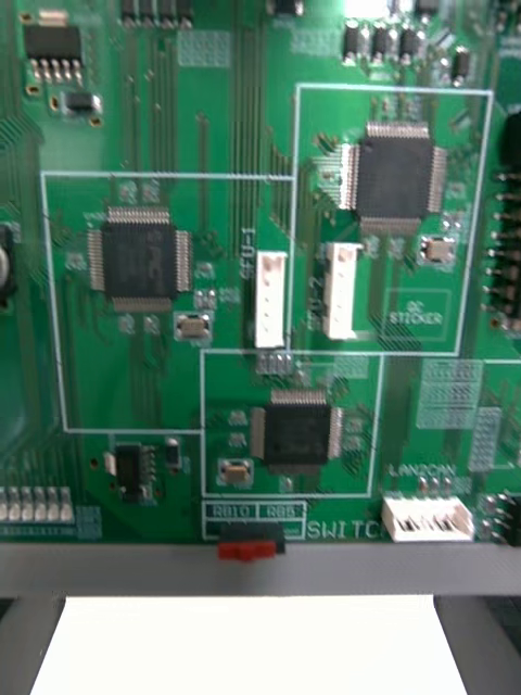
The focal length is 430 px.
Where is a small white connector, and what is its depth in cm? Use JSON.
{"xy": [428, 519], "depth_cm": 6.5}
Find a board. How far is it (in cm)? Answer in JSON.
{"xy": [255, 278], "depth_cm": 5.8}
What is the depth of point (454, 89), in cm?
5.3
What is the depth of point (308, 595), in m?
0.071
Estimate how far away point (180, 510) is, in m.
0.067
